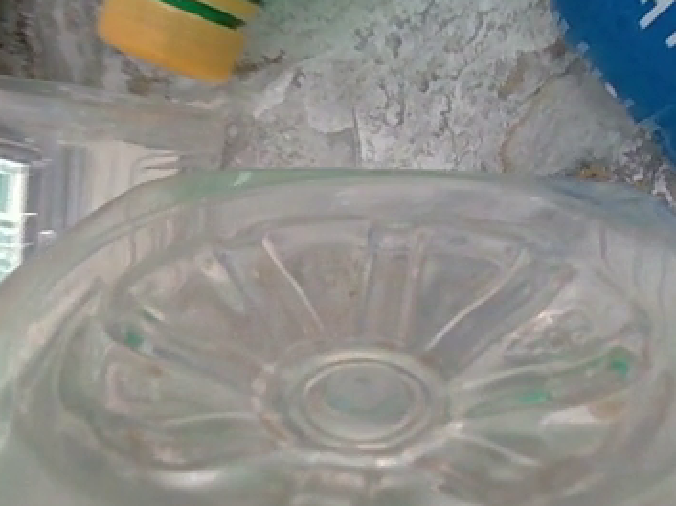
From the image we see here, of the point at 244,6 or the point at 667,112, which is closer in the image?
the point at 667,112

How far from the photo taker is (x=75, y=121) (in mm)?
142

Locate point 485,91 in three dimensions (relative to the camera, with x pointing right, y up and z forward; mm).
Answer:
(34, 37, 171)

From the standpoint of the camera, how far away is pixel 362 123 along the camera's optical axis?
0.179 meters

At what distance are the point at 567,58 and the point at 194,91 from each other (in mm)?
92

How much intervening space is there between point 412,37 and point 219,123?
53mm

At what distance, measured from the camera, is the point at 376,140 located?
17.9 cm

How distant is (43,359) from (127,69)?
87mm

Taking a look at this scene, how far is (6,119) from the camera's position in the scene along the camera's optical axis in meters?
0.137

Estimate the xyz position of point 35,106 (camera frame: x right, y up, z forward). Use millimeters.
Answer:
(-56, 27, 138)

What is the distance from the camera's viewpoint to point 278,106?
185 mm

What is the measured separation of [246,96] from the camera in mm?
187

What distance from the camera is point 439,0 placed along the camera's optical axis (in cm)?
17.1

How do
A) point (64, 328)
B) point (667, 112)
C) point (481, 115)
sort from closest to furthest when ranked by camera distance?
1. point (667, 112)
2. point (64, 328)
3. point (481, 115)

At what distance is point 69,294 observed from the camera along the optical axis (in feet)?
0.485

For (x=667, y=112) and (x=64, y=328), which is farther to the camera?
(x=64, y=328)

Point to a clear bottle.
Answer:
[362,403]

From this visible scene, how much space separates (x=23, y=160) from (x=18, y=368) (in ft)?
0.126
